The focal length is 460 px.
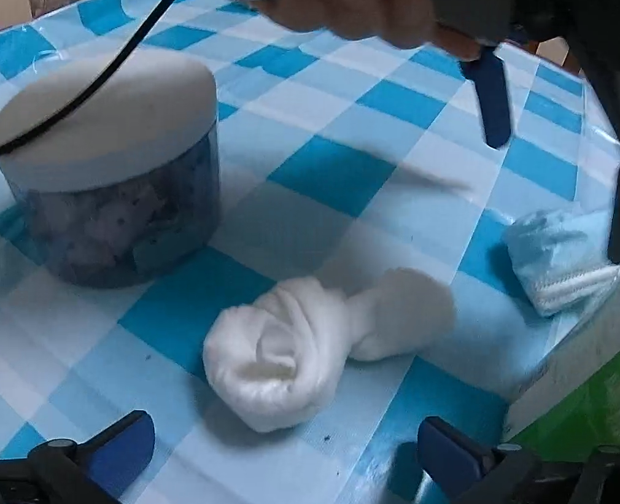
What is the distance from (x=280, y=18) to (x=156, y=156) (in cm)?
6.6

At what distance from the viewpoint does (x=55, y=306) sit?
18.0 cm

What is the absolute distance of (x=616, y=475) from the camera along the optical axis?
0.230ft

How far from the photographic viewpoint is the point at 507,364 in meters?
0.184

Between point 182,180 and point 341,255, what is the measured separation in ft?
0.271

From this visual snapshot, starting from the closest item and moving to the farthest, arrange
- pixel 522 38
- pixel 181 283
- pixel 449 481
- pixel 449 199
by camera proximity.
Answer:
pixel 449 481 → pixel 522 38 → pixel 181 283 → pixel 449 199

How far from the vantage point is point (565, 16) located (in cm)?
11.9

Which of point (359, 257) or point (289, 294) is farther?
point (359, 257)

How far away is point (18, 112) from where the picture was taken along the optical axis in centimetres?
16.2

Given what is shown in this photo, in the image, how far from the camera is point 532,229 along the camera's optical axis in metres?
0.205

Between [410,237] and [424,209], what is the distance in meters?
0.026

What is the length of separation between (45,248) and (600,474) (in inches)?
8.22

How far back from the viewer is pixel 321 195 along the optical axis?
0.245 metres

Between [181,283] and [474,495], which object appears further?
[181,283]

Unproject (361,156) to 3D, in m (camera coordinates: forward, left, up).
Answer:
(0.274, -0.032, 0.059)

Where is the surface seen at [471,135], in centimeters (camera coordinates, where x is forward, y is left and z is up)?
(31.1, -11.6, 8.7)

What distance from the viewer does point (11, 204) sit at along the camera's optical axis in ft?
0.729
